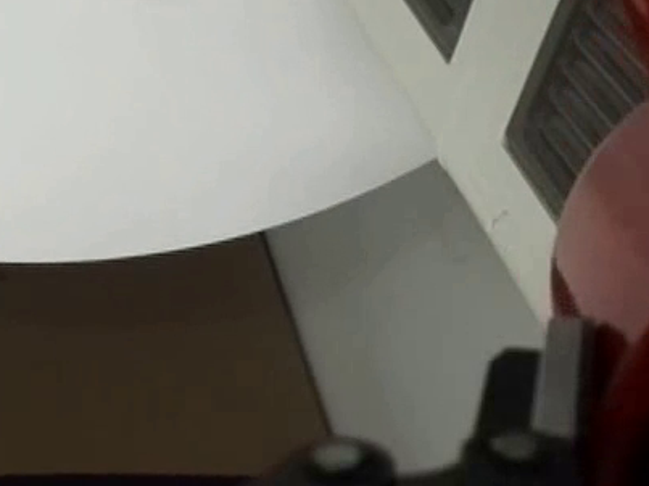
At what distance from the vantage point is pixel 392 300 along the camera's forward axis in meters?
1.284

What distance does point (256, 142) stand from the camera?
31.26 inches

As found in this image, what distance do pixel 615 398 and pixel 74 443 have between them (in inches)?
44.84

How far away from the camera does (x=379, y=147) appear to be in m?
0.824

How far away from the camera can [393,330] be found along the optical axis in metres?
1.276

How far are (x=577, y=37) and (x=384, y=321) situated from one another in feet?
2.950

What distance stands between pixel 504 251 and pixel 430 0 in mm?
141

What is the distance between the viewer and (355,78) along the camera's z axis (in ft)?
2.572

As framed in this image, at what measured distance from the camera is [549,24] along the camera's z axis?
16.80 inches

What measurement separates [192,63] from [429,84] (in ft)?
0.866

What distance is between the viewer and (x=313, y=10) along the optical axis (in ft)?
2.451

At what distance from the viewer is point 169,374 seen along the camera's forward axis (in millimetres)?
1365

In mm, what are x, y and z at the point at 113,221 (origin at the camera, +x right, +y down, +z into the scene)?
(-142, -14, 804)

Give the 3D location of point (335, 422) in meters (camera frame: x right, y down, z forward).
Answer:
(0.014, 0.217, 1.417)

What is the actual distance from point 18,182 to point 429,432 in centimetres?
54.5

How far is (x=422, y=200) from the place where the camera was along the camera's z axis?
1.237m

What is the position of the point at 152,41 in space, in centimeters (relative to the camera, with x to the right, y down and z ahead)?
(-10.5, -12.4, 73.2)

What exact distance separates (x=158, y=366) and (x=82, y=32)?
27.85 inches
